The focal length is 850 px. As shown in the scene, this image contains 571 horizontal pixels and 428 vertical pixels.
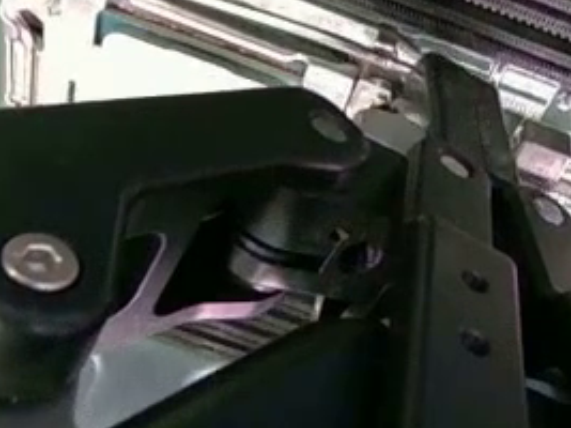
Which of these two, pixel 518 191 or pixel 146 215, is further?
pixel 518 191

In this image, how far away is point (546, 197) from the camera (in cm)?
12.8

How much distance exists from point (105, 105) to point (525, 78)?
0.294 feet

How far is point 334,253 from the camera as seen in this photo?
0.366ft

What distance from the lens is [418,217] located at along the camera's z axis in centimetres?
10.6

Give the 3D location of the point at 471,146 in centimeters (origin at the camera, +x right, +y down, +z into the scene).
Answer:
(2.9, -1.1, 13.0)

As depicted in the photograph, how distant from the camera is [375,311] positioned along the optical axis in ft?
0.304

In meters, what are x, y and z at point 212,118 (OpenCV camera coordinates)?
(-0.008, -0.011, 0.103)

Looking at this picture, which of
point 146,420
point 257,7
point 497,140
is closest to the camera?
point 146,420

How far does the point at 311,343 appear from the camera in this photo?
0.083 metres

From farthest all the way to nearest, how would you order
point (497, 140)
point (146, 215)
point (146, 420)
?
1. point (497, 140)
2. point (146, 215)
3. point (146, 420)

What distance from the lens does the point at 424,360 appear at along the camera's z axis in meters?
0.075

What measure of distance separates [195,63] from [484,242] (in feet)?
0.264

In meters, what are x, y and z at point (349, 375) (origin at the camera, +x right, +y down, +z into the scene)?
(0.006, 0.015, 0.081)

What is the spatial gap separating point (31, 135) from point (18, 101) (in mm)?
114

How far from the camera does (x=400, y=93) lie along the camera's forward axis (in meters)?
0.151

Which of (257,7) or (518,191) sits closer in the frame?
(518,191)

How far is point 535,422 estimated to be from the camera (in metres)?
0.086

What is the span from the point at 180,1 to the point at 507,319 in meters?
0.100

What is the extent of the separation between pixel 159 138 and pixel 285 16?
0.071 meters

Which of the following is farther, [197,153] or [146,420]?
[197,153]

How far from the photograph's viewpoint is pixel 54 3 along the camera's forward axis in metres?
0.167
